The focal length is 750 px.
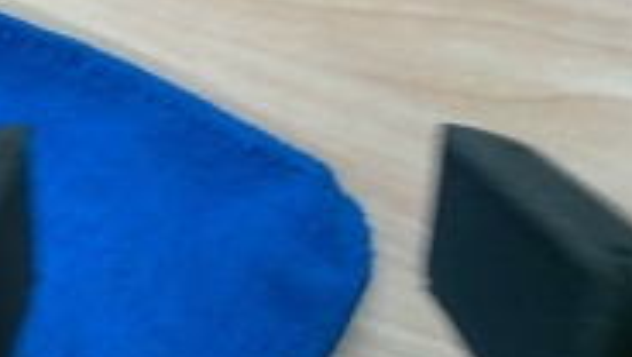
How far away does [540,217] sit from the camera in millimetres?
83

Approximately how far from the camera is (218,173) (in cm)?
16.3

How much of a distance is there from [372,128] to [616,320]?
10.7 centimetres

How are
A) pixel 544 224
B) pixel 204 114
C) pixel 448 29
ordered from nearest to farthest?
pixel 544 224
pixel 204 114
pixel 448 29

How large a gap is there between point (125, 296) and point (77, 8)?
0.267 feet

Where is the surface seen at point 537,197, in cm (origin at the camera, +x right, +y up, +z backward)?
(2.3, -0.2, -8.6)

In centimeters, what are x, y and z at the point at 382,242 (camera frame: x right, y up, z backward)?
(1.3, -1.3, -16.7)

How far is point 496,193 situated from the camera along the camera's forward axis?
0.294 ft

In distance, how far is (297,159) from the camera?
164 millimetres

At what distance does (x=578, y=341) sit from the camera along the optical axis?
3.06 inches

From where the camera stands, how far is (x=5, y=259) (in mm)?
79

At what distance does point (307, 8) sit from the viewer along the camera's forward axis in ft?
0.635

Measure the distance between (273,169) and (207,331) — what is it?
3.7 centimetres

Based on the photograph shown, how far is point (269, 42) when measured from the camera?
18.8cm

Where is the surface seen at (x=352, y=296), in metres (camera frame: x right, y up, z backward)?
(0.006, -0.023, -0.154)

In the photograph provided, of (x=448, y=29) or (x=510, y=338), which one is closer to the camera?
(x=510, y=338)

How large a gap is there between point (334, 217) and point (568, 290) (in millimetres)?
83

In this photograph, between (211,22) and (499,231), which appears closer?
(499,231)

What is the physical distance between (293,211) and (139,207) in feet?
0.109

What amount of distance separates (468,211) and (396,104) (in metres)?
0.089

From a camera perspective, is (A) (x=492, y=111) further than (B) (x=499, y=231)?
Yes

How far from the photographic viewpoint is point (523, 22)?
0.198 meters

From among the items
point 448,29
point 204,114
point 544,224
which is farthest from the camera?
point 448,29
